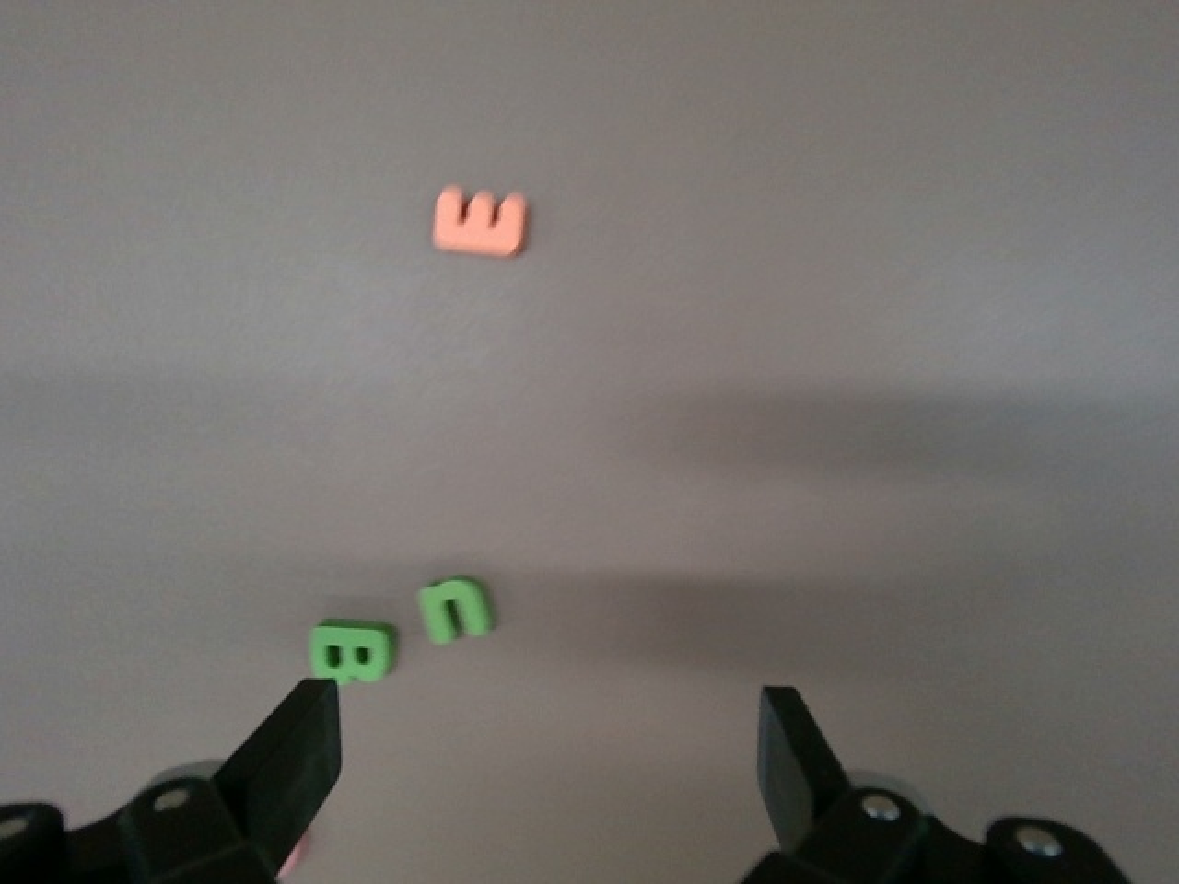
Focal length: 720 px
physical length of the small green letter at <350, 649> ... 35mm
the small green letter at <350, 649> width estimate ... 24mm
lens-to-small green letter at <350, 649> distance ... 284mm
